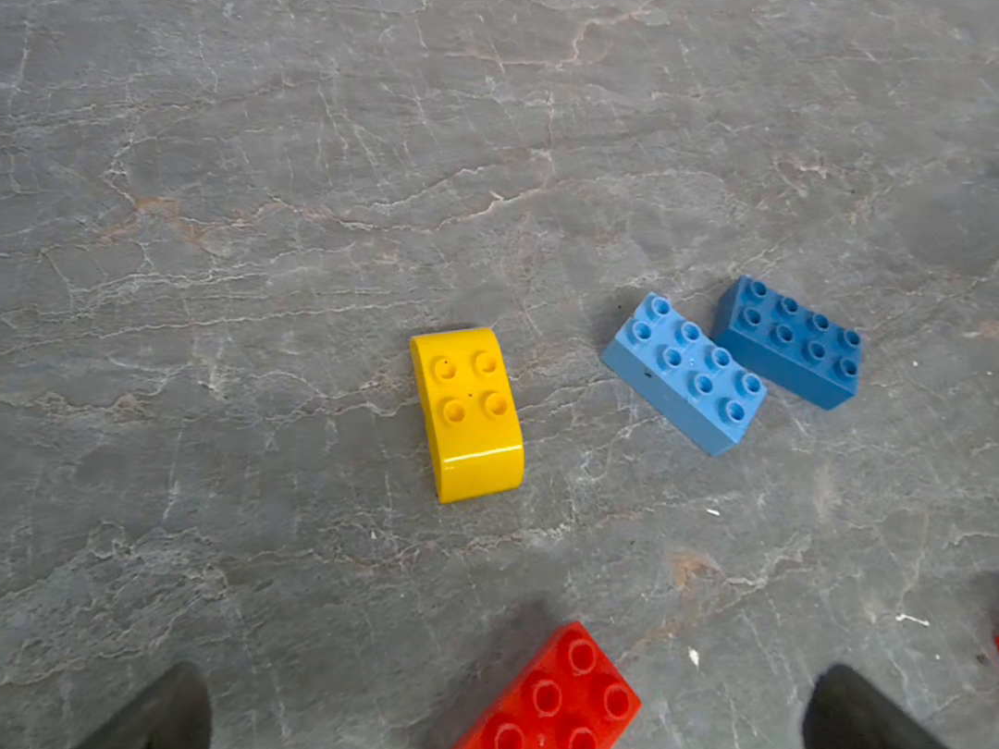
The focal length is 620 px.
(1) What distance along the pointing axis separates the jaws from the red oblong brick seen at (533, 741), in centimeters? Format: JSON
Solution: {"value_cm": 5.2}
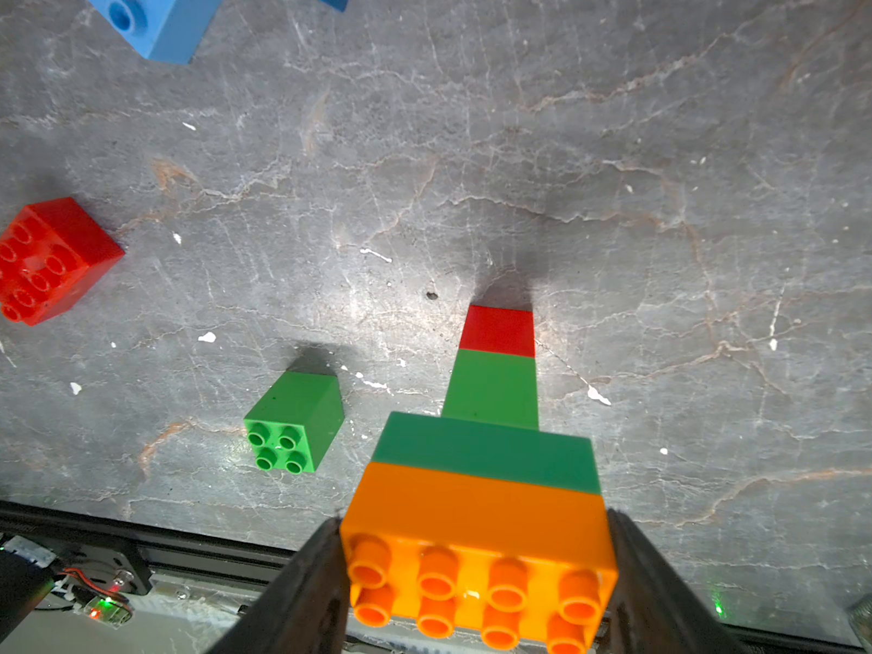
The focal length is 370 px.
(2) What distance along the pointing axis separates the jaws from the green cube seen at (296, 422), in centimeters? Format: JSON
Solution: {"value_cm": 7.9}
